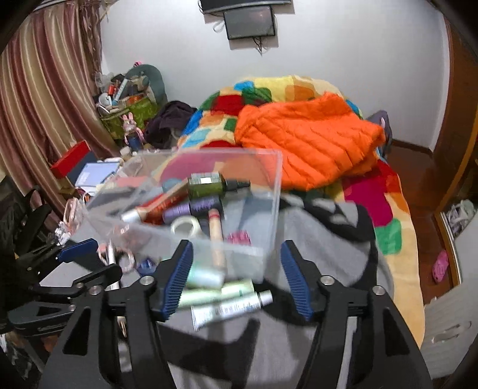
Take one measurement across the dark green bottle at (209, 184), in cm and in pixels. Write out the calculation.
Physical size ≈ 8.7 cm
Endpoints: (188, 186), (246, 181)
Size in pixels = √((246 - 188)² + (186 - 181)²) = 58 px
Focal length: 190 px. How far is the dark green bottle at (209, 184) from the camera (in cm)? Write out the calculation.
Depth = focal length × physical size / size in pixels = 190 × 8.7 / 58 = 28.5 cm
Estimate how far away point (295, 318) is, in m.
0.15
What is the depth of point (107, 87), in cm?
138.7
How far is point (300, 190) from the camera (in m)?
0.41
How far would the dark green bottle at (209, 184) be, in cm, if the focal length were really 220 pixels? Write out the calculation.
Depth = focal length × physical size / size in pixels = 220 × 8.7 / 58 = 33.0 cm
